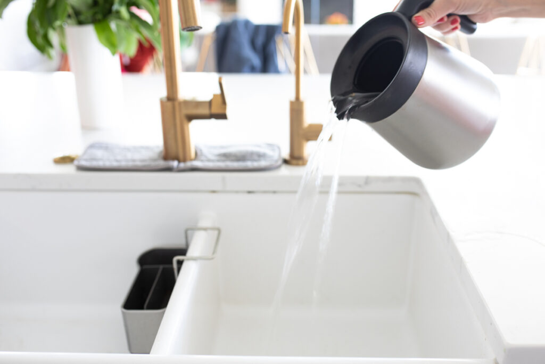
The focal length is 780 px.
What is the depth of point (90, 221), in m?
1.263
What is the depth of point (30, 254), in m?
1.290
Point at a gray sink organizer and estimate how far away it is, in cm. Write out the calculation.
Pixel: (149, 297)
Edge pixels: (133, 353), (164, 248)
Apparent size = sqrt((164 - 133)^2 + (353 - 248)^2) = 109 px
Actual size: about 17.0 cm
Depth = focal length * actual size / apparent size = 780 * 17.0 / 109 = 121.7 cm
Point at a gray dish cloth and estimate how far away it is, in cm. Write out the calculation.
Pixel: (200, 162)
Edge pixels: (74, 161), (281, 158)
Apparent size = sqrt((281 - 74)^2 + (161 - 158)^2) = 207 px
Actual size: about 34.0 cm
Depth = focal length * actual size / apparent size = 780 * 34.0 / 207 = 128.1 cm
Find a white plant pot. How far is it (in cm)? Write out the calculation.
Pixel: (95, 79)
Edge pixels: (81, 25), (108, 128)
Apparent size = sqrt((108 - 81)^2 + (128 - 25)^2) = 106 px
Actual size: about 19.7 cm
Depth = focal length * actual size / apparent size = 780 * 19.7 / 106 = 145.0 cm
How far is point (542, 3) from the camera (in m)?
1.139
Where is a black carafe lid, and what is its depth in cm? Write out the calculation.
Pixel: (380, 66)
Edge pixels: (343, 115), (409, 21)
Apparent size = sqrt((409 - 343)^2 + (115 - 21)^2) = 115 px
Actual size: about 16.1 cm
Depth = focal length * actual size / apparent size = 780 * 16.1 / 115 = 109.2 cm
